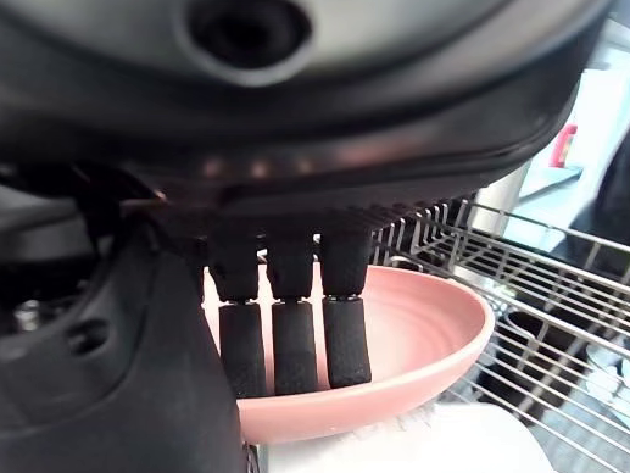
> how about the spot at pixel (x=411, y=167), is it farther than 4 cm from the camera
Yes.
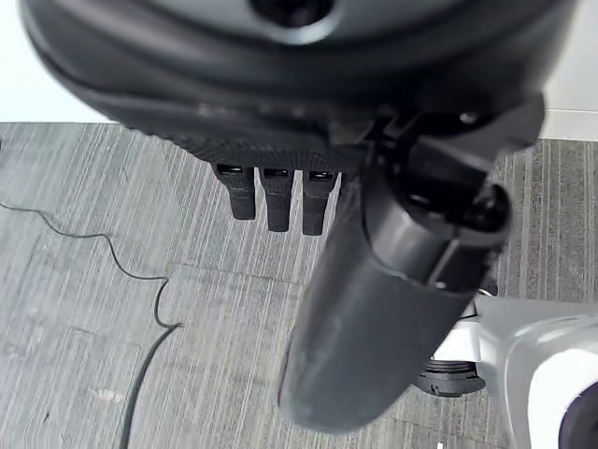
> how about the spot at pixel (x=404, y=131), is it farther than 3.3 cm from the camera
Yes.
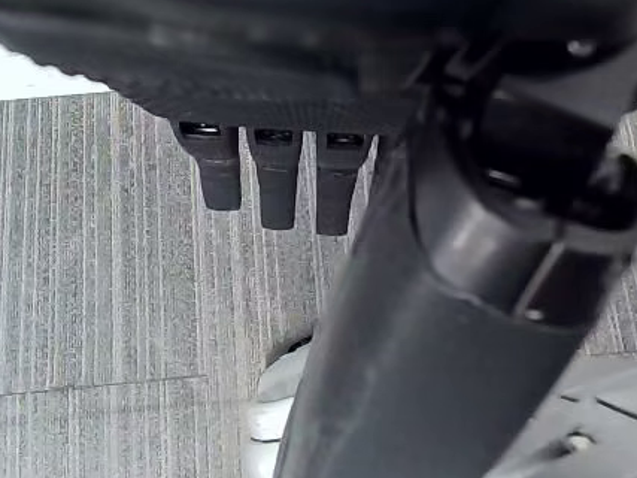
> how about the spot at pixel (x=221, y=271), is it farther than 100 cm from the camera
No.
